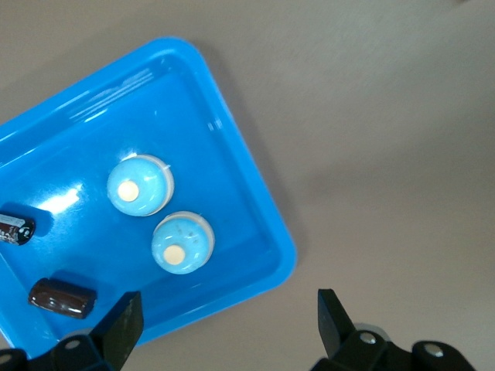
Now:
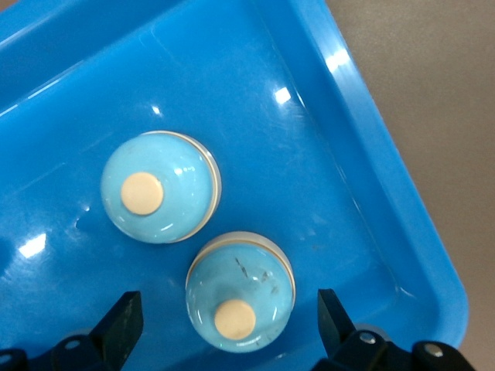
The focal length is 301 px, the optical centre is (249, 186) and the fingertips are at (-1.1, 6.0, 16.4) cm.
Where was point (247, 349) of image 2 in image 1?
[182, 272]
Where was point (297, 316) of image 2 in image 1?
[216, 259]
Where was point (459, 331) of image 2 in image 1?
[291, 267]
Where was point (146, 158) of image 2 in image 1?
[130, 172]
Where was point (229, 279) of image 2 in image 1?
[173, 235]
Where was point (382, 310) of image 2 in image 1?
[261, 256]
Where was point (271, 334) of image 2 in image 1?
[195, 265]
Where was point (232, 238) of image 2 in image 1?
[178, 214]
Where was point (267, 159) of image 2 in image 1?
[200, 171]
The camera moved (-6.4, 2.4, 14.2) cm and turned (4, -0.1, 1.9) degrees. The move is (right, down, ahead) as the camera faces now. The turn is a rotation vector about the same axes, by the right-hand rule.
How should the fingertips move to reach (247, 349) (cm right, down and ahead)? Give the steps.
Match in image 1: (182, 272)
Lens distortion: small
Without the rotation = (182, 272) rotated by (-4, 0.1, -1.9) degrees = (184, 297)
Disparity in x = 184 - 247 = -63 px
Pixels from centre = 184 - 249 = -65 px
Depth = (focal length * move right - pixels from centre * move ahead) / disparity = (301 * (-6.4) - (-65) * 14.2) / (-63) = (-1926.4 - (-923)) / (-63) = -1003.4 / (-63) = 15.9 cm
Right of the camera = (x - centre x) * depth / focal length = (247 - 249) * 15.9 / 301 = -0.1 cm
Down from the camera = (y - centre y) * depth / focal length = (349 - 186) * 15.9 / 301 = 8.6 cm
From the fingertips = (right, down, depth) - fingertips = (-0.1, 8.6, 15.9) - (-1.1, 6.0, 16.4) = (1.0, 2.6, -0.5) cm
Is that point where the fingertips would close? no
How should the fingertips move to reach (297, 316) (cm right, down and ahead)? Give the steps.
Match in image 1: (216, 259)
Lens distortion: small
Without the rotation = (216, 259) rotated by (-4, 0.1, -1.9) degrees = (219, 283)
Disparity in x = 219 - 297 = -78 px
Pixels from centre = 219 - 249 = -30 px
Depth = (focal length * move right - pixels from centre * move ahead) / disparity = (301 * (-6.4) - (-30) * 14.2) / (-78) = (-1926.4 - (-426)) / (-78) = -1500.4 / (-78) = 19.2 cm
Right of the camera = (x - centre x) * depth / focal length = (297 - 249) * 19.2 / 301 = 3.1 cm
Down from the camera = (y - centre y) * depth / focal length = (316 - 186) * 19.2 / 301 = 8.3 cm
From the fingertips = (right, down, depth) - fingertips = (3.1, 8.3, 19.2) - (-1.1, 6.0, 16.4) = (4.2, 2.3, 2.8) cm
Is that point where the fingertips would close? no
